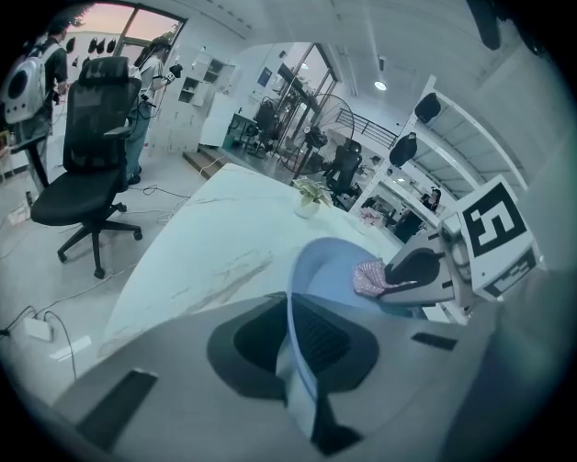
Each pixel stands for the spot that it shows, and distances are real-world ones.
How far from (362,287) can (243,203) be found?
0.229 meters

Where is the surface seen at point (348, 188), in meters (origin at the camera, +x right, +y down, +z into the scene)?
(0.989, -0.692, 2.119)

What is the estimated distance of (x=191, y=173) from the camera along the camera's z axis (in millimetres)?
1686

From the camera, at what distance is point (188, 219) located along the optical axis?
0.477ft

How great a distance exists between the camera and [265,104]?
2791 millimetres

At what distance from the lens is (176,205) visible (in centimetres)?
119.0

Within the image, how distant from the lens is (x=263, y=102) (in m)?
2.749

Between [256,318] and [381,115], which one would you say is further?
[381,115]

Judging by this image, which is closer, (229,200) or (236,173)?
(229,200)

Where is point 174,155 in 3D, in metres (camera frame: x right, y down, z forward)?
(-2.009, -1.320, 1.829)

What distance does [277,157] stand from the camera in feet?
11.667

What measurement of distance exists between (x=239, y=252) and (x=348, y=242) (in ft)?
0.541

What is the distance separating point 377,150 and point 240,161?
4.265 metres

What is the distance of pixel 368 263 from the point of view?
18.7 centimetres

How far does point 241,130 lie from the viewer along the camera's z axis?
9.050ft

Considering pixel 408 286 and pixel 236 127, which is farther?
pixel 236 127

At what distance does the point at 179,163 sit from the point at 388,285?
271.7cm

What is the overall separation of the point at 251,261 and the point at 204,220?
0.262ft

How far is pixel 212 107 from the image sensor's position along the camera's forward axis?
178.8 centimetres

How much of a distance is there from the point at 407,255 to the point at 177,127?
2.970m

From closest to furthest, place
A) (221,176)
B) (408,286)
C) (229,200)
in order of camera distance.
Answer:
(408,286) → (229,200) → (221,176)

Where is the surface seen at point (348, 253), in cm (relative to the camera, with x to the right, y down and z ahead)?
(9.7, 3.6, 21.2)

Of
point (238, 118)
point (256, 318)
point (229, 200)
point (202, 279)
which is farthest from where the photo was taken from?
point (238, 118)
